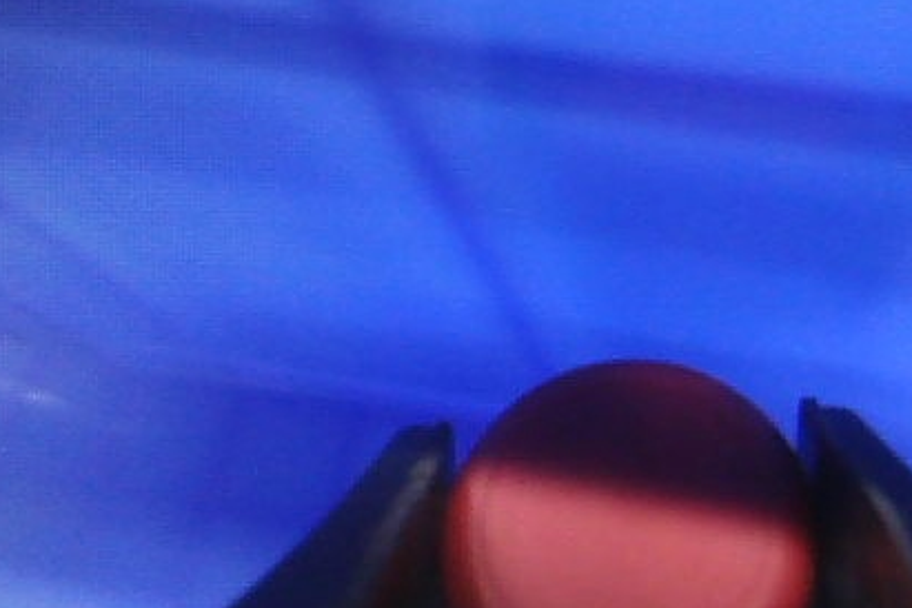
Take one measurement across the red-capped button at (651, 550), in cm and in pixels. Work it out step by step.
Physical size ≈ 3.5 cm
Opposite edges: (446, 575), (809, 532)
Apparent size = √((809 − 446)² + (575 − 532)²) = 366 px
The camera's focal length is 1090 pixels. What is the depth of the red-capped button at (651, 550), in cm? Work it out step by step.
Distance = focal length × physical size ÷ apparent size = 1090 × 3.5 ÷ 366 = 10.4 cm
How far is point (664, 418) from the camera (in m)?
0.11
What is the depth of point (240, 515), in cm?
19.2
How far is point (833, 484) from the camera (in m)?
0.10
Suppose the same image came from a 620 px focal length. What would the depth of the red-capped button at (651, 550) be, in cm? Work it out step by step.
Distance = focal length × physical size ÷ apparent size = 620 × 3.5 ÷ 366 = 5.9 cm
